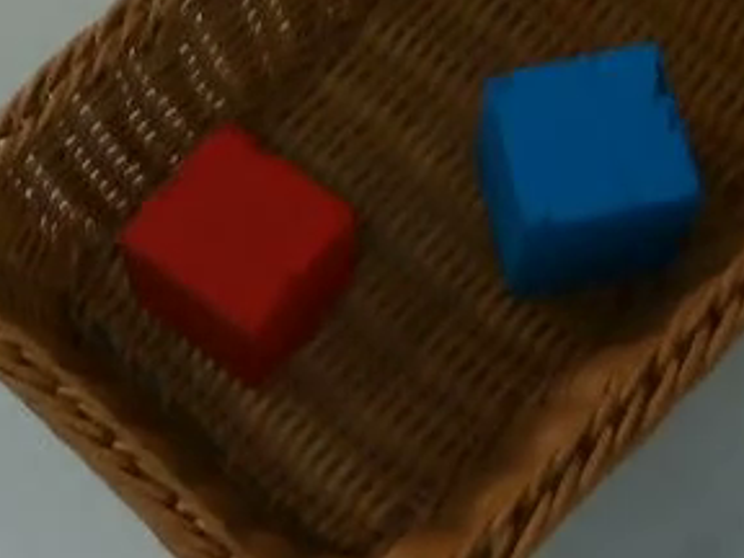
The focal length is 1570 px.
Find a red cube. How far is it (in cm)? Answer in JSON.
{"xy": [238, 249], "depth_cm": 44.3}
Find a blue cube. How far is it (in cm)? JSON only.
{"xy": [582, 151], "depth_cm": 44.1}
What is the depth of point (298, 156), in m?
0.508
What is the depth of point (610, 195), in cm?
43.6
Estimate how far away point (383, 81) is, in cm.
51.4
